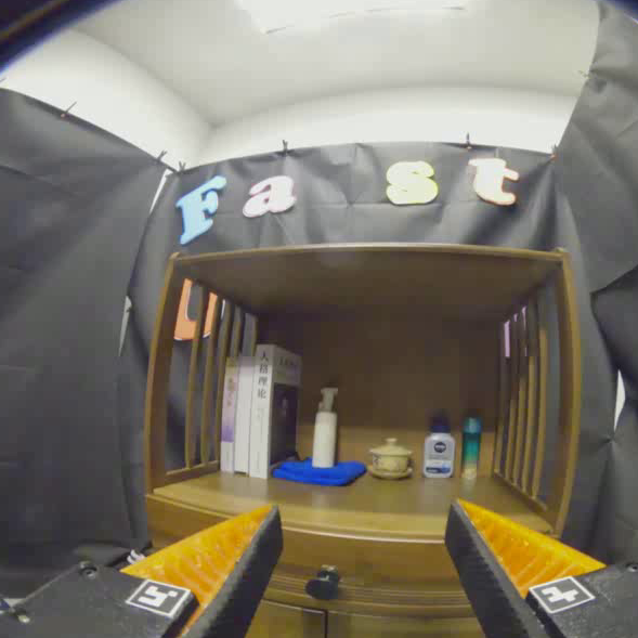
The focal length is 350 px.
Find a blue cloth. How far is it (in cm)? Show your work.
Position in the image: (334, 477)
Edge pixels: (275, 469), (361, 475)
Size in the image = √((361 − 275)² + (475 − 469)²) = 86 px
True size ≈ 15.6 cm
Distance from the camera = focal length × true size / size in the image = 350 × 15.6 / 86 = 63.5 cm
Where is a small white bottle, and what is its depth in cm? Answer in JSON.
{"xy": [439, 447], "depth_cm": 65.8}
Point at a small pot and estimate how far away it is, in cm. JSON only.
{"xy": [391, 460], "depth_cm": 63.0}
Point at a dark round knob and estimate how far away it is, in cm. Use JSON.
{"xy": [324, 583], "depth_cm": 32.7}
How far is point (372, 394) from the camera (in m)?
0.736
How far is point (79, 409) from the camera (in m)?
0.890
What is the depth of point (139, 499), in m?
1.034
